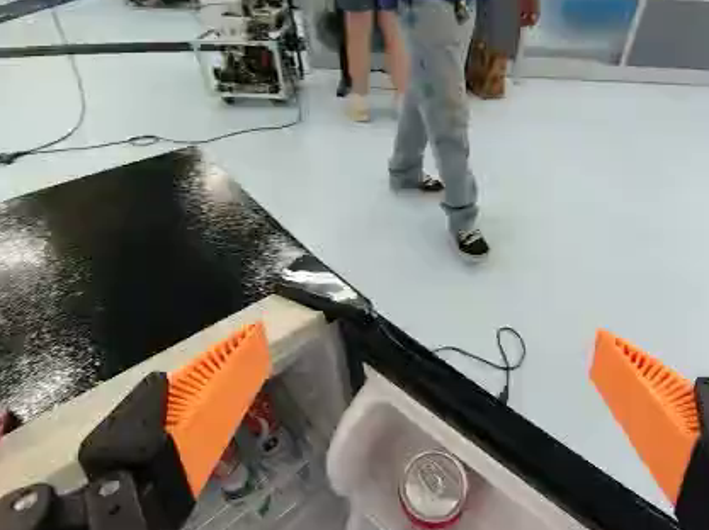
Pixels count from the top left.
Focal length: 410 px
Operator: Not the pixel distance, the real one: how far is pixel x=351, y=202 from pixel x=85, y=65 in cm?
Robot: 296
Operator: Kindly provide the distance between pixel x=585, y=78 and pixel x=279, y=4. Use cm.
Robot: 247
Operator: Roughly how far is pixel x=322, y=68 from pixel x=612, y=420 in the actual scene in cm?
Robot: 334
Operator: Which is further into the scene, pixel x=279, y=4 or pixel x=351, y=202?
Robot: pixel x=279, y=4
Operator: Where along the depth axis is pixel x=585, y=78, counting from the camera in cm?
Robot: 309
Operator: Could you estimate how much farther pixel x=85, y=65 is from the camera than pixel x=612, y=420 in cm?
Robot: 255
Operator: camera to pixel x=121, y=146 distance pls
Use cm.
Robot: 249
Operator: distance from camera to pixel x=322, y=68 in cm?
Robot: 346
